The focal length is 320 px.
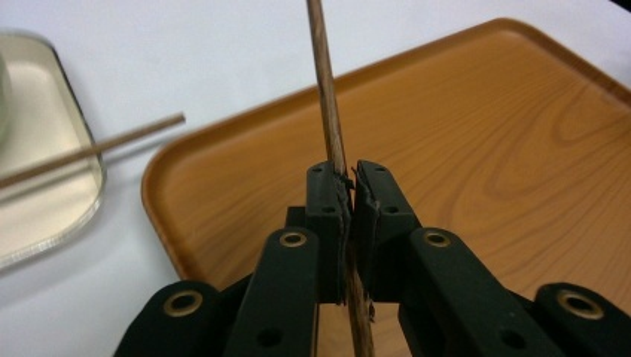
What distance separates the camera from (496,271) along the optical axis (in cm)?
17.2

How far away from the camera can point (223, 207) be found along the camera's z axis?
167mm

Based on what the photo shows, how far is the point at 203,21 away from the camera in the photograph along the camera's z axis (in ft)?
0.844

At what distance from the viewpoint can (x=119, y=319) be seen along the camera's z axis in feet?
0.445

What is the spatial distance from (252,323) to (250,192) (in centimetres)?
12.7

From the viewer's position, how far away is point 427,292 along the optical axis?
0.062m

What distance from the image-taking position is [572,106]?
10.71 inches

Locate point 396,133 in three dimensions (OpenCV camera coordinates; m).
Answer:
(0.054, -0.031, 0.217)

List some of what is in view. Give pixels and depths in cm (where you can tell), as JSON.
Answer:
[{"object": "chopstick", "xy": [328, 95]}, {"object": "wooden tray", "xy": [484, 149], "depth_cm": 22.4}]

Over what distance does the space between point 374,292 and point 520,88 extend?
0.269 metres

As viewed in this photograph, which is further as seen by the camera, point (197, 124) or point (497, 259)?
point (197, 124)

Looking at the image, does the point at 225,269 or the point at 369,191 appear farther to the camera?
the point at 225,269

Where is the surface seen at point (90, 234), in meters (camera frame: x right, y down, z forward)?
(-0.107, 0.026, 0.152)

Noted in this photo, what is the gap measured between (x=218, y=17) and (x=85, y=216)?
189 mm

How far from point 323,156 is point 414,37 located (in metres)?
0.176

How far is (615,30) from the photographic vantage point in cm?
37.9

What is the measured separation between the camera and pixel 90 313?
135mm

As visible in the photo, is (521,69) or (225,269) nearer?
(225,269)
